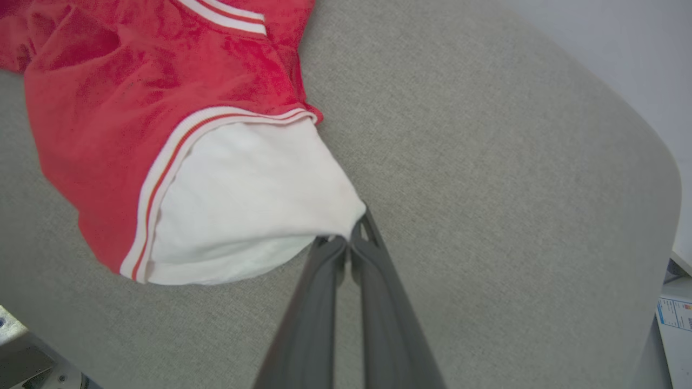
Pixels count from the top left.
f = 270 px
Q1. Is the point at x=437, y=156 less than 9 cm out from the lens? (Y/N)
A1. N

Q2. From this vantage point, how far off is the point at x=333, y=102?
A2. 20.8 cm

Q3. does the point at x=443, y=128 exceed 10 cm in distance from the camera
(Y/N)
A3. Y

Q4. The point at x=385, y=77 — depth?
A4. 22.0 cm

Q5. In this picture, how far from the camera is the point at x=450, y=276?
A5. 20.4 cm

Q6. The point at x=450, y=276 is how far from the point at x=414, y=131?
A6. 12.0 cm

